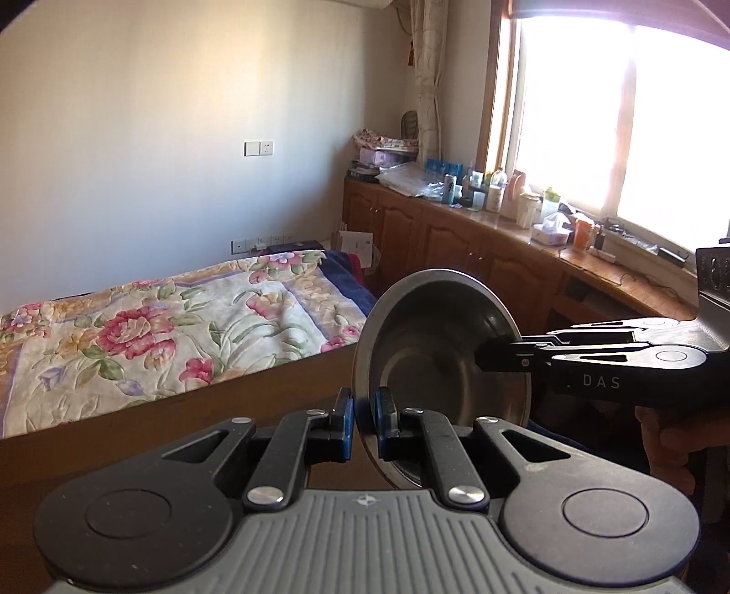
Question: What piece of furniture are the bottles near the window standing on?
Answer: The bottles are standing on a long wooden cabinet.

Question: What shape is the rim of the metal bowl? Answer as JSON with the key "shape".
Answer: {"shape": "round"}

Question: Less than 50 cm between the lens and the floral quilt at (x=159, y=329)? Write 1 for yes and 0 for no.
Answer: 0

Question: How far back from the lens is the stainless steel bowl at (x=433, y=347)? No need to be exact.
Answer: It's 21 cm away.

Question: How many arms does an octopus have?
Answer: Eight arms

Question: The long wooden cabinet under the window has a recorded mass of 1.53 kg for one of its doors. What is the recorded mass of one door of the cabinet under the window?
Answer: The recorded mass of one door is 1.53 kg.

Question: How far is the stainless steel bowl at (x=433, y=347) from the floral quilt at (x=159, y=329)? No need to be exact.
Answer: That's roughly 93 cm.

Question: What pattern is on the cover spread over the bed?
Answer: Large flowers and leaves

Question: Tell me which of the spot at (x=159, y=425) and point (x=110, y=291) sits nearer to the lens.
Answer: The spot at (x=159, y=425) is in front.

